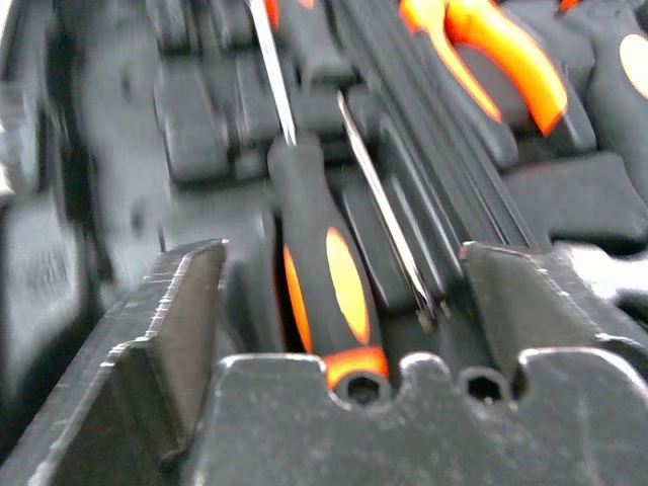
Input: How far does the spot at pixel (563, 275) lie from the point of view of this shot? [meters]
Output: 0.071 meters
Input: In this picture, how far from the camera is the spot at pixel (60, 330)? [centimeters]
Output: 11.0 centimeters
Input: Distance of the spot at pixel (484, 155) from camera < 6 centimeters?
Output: No
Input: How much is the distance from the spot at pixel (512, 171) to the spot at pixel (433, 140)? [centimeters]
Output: 3.1 centimeters
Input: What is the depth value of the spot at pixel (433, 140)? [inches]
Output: 5.8 inches
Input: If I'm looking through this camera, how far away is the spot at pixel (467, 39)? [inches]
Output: 7.2 inches
